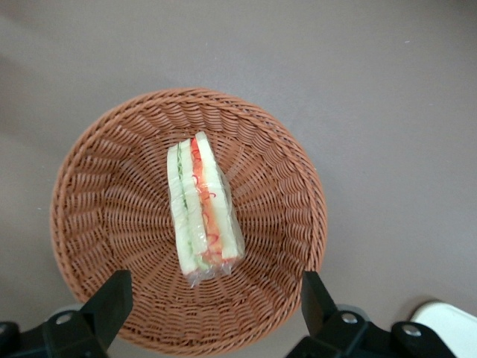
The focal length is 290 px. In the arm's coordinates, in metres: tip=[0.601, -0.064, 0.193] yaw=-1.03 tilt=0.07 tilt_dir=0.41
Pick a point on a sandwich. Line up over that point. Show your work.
Sandwich: pixel (203, 208)
Going straight down, the gripper lands at: (224, 237)
Offset right in the picture ≈ -0.019 m
Offset up in the picture ≈ 0.022 m
Picture right, in the arm's axes = (cos(yaw), sin(yaw)) = (cos(-1.03), sin(-1.03)) = (0.515, -0.857)
Picture up, in the arm's axes = (-sin(yaw), cos(yaw)) = (0.857, 0.515)
Move = offset right × picture right + offset up × picture up = -0.019 × (0.515, -0.857) + 0.022 × (0.857, 0.515) = (0.009, 0.028) m
Goal = tip + move = (0.601, -0.064) + (0.009, 0.028) = (0.610, -0.036) m
Length of the move = √(0.009² + 0.028²) = 0.029 m
Lined up before the move (within 0.02 m)? 0.029 ≥ 0.02, so no
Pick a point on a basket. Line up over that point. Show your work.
Basket: pixel (98, 156)
Going straight down, the gripper lands at: (224, 237)
Offset right in the picture ≈ -0.139 m
Offset up in the picture ≈ 0.067 m
Picture right, in the arm's axes = (cos(yaw), sin(yaw)) = (cos(-1.03), sin(-1.03)) = (0.515, -0.857)
Picture up, in the arm's axes = (-sin(yaw), cos(yaw)) = (0.857, 0.515)
Move = offset right × picture right + offset up × picture up = -0.139 × (0.515, -0.857) + 0.067 × (0.857, 0.515) = (-0.014, 0.154) m
Goal = tip + move = (0.601, -0.064) + (-0.014, 0.154) = (0.587, 0.090) m
Length of the move = √((-0.014)² + 0.154²) = 0.155 m
Lined up before the move (within 0.02 m)? 0.155 ≥ 0.02, so no
